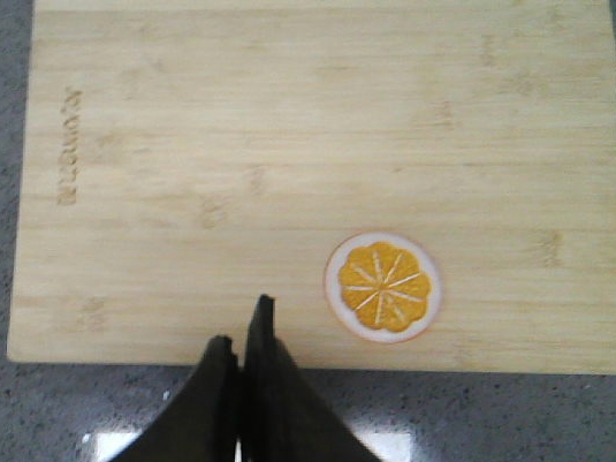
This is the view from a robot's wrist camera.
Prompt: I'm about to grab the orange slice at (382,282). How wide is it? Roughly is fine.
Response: Somewhere near 6 centimeters.

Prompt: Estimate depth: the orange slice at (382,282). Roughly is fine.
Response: About 29 centimeters from the camera.

